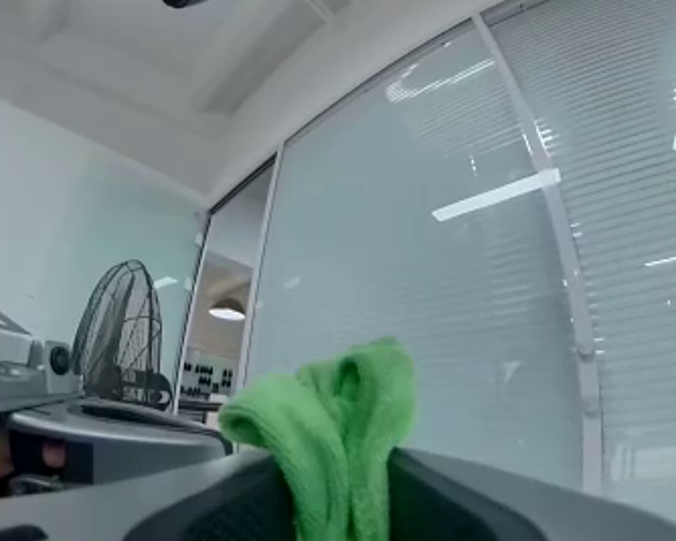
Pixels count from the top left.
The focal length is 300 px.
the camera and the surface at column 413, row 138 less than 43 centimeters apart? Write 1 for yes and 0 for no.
0
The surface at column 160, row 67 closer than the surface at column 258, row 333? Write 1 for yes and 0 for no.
0
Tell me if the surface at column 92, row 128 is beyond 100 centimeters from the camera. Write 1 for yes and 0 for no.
1
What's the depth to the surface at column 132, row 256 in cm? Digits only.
162.4
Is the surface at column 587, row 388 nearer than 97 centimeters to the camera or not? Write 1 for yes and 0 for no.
1
